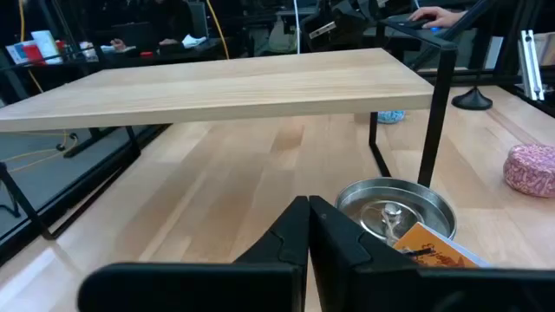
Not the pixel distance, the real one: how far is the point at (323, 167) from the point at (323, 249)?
Approximately 336 mm.
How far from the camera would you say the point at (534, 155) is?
Approximately 324 mm.
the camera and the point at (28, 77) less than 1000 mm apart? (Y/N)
N.
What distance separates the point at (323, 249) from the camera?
Approximately 79 mm.
